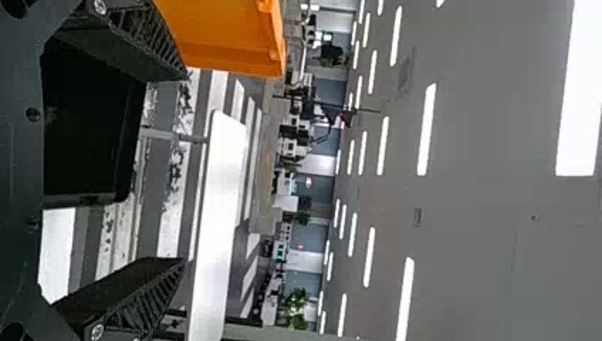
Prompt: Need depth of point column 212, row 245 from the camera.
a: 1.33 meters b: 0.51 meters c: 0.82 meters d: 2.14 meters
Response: a

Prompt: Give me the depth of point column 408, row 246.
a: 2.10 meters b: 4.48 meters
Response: b

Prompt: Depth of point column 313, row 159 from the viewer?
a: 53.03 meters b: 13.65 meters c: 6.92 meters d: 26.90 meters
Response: b

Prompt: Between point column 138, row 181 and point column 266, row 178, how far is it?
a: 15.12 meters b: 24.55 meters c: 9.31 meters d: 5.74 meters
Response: d

